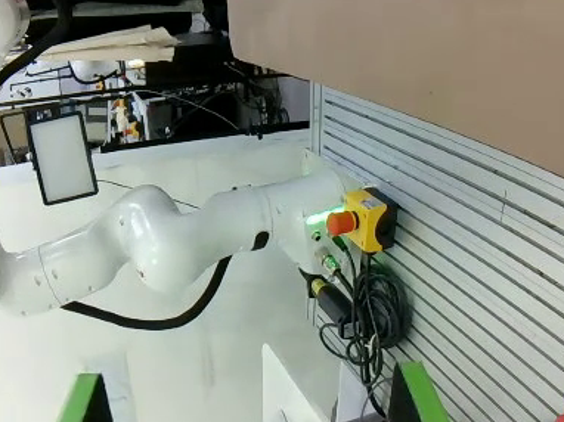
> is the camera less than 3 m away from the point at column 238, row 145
Yes.
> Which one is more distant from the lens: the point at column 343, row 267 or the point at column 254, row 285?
That's the point at column 254, row 285.
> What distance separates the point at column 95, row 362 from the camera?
Depth: 1.34 m.
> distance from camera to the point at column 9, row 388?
The camera is 1.28 m from the point at column 9, row 388.
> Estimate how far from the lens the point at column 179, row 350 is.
Close to 1.41 m.
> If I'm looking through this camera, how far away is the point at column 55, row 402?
1.33 m.
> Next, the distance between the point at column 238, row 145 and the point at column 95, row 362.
Straight line: 0.70 m.
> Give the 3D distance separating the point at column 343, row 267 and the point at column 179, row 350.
approx 0.66 m
